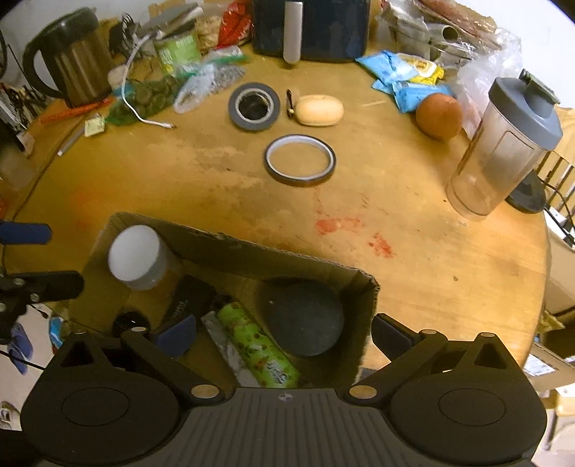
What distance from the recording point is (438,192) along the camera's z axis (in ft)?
1.011

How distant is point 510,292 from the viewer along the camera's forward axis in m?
0.243

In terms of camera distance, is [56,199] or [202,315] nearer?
[202,315]

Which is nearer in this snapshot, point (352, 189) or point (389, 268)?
point (389, 268)

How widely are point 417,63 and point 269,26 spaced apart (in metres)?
0.314

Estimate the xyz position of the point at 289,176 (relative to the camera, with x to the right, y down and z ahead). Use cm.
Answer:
(0.6, -8.7, 30.8)

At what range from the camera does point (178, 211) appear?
0.992ft

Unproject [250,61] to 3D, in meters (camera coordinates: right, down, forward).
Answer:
(-0.076, -0.416, 0.485)

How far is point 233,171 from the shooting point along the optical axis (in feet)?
1.072

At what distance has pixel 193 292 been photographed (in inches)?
9.37

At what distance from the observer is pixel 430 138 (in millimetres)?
359

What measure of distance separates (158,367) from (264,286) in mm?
191

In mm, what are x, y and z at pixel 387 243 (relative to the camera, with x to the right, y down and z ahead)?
(110, -8, 277)

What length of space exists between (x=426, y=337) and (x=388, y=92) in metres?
0.476

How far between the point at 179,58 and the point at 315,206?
453 millimetres

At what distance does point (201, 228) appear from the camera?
0.291 meters

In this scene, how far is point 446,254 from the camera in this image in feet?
0.883

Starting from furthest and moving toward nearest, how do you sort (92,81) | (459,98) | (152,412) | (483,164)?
1. (92,81)
2. (459,98)
3. (483,164)
4. (152,412)

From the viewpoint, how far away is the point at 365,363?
8.77 inches

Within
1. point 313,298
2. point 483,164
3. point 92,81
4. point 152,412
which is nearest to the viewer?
point 152,412

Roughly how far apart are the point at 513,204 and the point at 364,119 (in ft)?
0.887

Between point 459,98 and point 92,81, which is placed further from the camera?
point 92,81

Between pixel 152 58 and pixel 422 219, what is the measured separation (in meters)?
0.767
